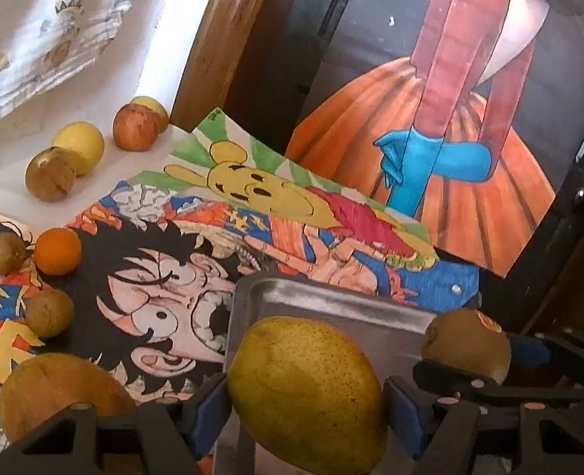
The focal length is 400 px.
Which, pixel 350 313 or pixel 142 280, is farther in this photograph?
pixel 350 313

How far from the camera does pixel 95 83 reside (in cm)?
42.8

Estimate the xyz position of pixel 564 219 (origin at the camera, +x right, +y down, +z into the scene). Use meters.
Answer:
(0.642, -0.064, 0.779)

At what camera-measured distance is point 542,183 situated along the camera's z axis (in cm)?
75.5

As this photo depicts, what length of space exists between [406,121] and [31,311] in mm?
727

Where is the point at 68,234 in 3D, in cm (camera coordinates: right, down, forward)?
(-14.5, -0.6, 22.8)

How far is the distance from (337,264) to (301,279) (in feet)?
0.186

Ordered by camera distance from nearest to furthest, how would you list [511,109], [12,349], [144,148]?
[12,349] → [144,148] → [511,109]

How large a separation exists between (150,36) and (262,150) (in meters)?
0.249

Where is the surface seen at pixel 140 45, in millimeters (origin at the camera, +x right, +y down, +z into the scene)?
(-216, -280, 491)

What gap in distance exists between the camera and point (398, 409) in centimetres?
11.0

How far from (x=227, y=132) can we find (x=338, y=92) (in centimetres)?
28.5

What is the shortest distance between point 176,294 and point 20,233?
0.435 feet

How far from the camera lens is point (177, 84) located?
1.790 ft

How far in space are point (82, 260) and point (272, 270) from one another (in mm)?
142

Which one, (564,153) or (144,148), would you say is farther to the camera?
(564,153)

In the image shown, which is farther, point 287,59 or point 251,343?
point 287,59

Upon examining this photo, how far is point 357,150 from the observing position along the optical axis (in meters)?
0.779

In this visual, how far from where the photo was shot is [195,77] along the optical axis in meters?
0.539

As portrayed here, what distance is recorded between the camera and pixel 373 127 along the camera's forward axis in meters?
0.756

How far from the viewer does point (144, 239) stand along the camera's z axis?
0.300 meters

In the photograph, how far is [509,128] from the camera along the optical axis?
28.34 inches

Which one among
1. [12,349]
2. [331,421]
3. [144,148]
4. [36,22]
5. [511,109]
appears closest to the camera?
[331,421]
